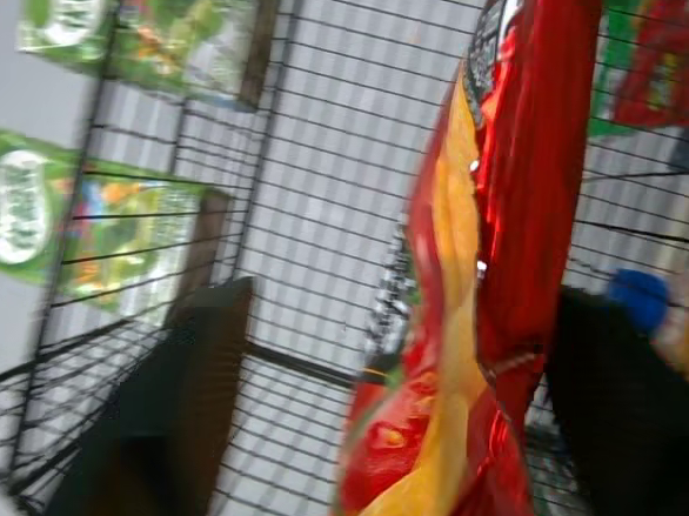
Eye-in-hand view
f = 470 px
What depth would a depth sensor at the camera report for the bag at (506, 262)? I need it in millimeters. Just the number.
70
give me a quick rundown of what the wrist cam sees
A shiny red and yellow bag is up close in front of the camera, between the dark gripper fingers. Behind it is a black wire basket or rack with a pale striped surface showing through. Green packages are on the left, and there are more colorful items on the right.
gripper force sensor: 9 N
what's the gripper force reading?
9 N
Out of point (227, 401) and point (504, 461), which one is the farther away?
point (227, 401)
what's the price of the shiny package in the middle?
Can't tell, no price is readable in the photo.
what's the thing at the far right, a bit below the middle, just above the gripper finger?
It's a blurry, rounded blue object that looks like a bottle cap.
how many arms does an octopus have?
An octopus has eight arms.
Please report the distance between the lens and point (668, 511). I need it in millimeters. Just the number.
67
